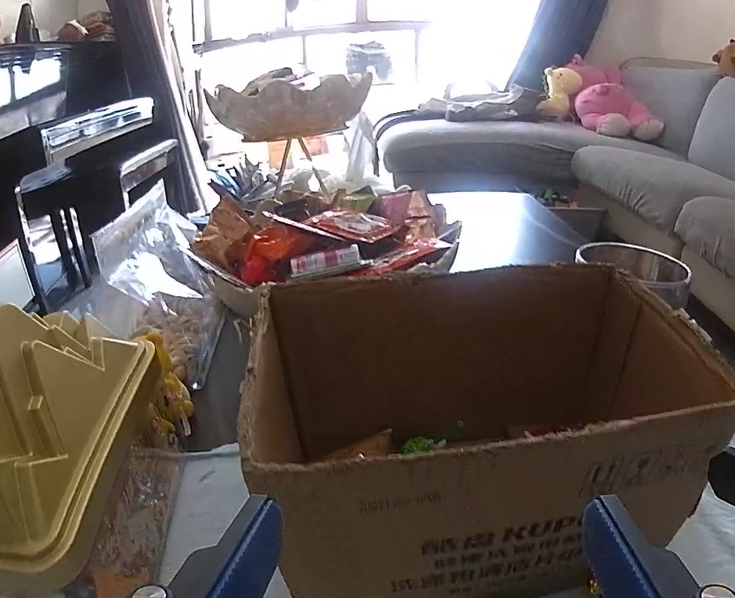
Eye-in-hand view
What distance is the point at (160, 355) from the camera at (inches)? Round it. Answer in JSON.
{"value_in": 16}
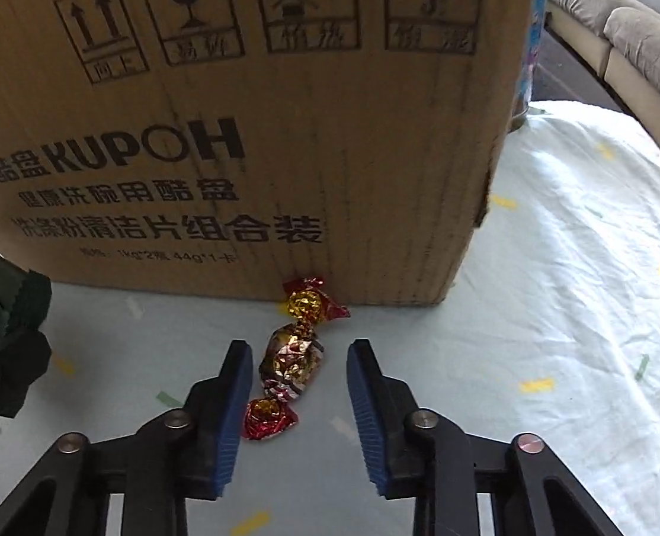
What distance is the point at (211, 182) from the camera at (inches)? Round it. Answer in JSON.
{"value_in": 3}
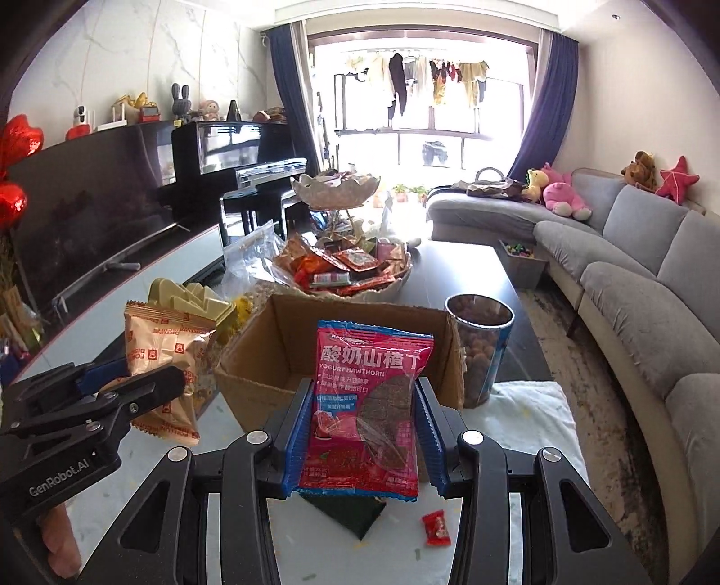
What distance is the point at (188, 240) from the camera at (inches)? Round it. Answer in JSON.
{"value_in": 50}
